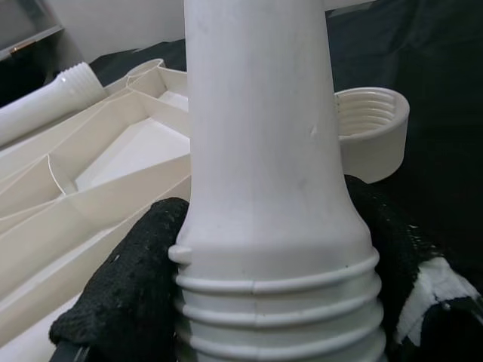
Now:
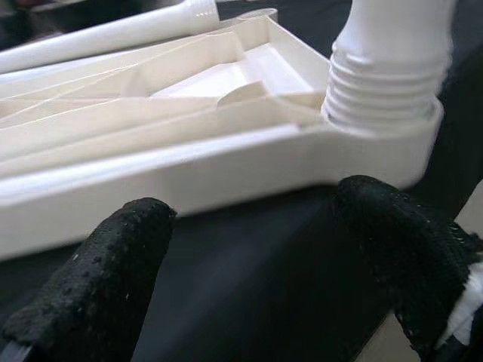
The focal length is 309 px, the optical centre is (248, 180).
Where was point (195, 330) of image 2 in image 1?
out of view
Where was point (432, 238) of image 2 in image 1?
on the gripper
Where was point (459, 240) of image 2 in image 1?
on the gripper
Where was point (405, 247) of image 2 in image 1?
on the gripper
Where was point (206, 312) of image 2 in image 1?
out of view
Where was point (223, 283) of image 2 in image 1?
out of view
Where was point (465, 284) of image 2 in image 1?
on the gripper
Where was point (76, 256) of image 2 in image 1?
on the gripper
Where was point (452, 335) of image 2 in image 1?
on the gripper
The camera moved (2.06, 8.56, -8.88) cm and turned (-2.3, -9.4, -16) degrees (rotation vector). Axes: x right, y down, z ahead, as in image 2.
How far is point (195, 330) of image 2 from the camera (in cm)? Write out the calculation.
Same point in image 1: out of view, so can't triangulate
Depth by eye ≈ 11.9 cm
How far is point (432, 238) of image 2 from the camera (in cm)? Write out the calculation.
Same point in image 1: it moves with the camera, so can't triangulate
Depth by eye ≈ 6.2 cm
